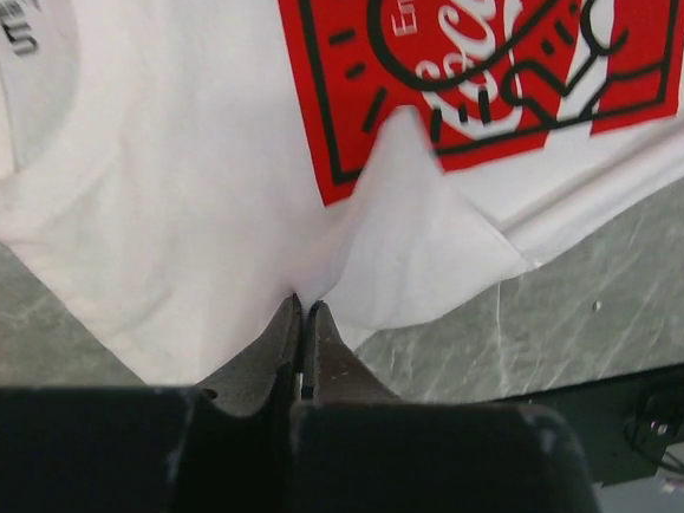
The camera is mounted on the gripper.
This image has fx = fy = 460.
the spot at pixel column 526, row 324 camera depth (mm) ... 353
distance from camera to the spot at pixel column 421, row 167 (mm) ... 280
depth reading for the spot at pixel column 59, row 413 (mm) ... 32
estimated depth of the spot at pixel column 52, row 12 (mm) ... 202
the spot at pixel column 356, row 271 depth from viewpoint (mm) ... 288
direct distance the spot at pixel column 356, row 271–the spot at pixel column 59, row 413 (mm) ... 258
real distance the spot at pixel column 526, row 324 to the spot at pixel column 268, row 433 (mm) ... 334
